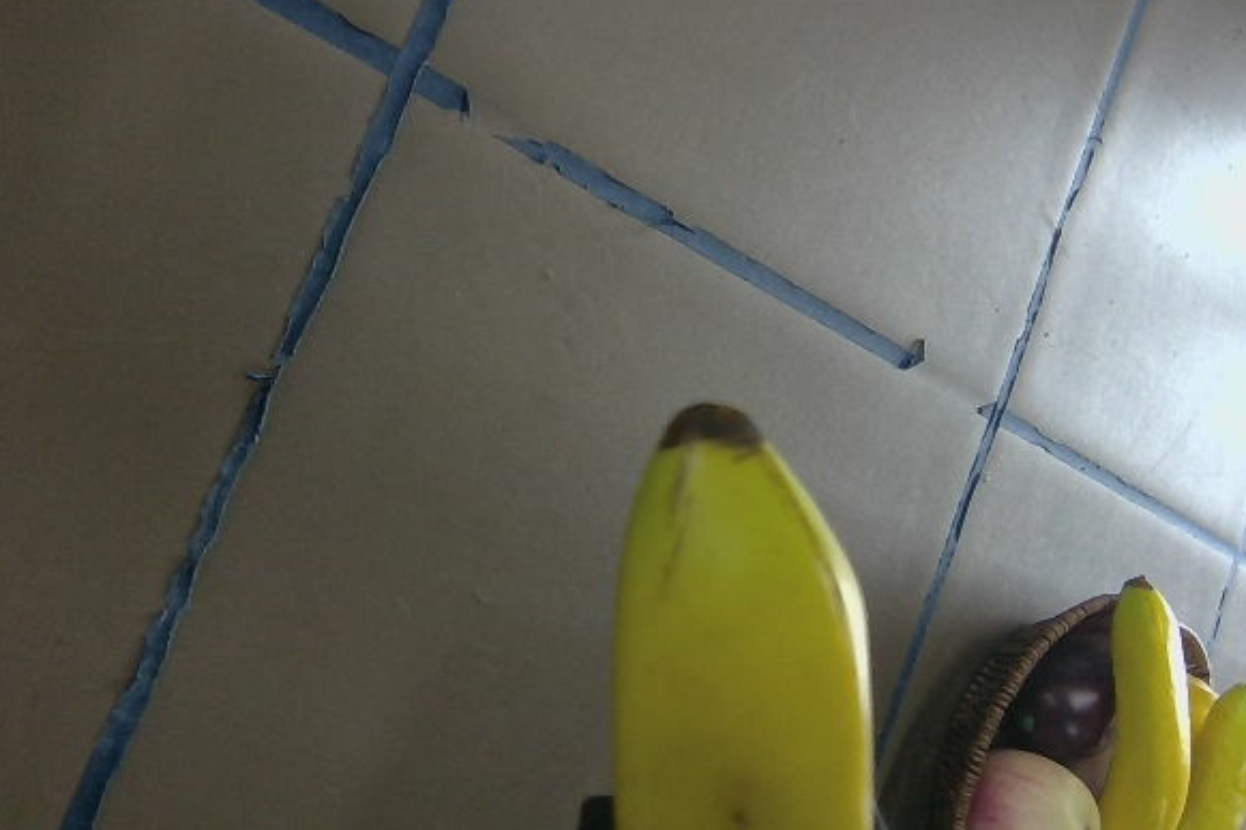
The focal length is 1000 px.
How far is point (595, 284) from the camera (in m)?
0.393
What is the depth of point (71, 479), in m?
0.291
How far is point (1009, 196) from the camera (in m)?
0.553
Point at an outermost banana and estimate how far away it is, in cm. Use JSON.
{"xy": [740, 627], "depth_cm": 13.5}
